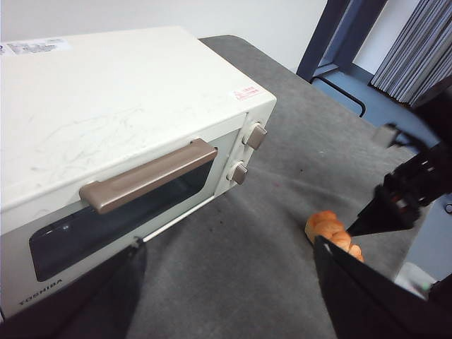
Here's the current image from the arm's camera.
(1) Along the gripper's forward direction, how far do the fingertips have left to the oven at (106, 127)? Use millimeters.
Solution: 186
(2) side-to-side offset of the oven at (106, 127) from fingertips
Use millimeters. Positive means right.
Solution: -116
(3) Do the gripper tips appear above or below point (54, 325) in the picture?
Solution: above
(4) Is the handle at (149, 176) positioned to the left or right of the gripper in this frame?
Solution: left
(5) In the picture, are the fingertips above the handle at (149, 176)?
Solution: no
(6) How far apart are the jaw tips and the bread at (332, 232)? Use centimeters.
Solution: 41.3
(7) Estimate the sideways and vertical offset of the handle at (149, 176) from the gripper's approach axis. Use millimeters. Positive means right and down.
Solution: (-74, 34)
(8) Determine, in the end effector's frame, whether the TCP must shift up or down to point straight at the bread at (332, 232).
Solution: down
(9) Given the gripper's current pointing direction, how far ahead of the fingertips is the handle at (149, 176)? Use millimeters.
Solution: 160
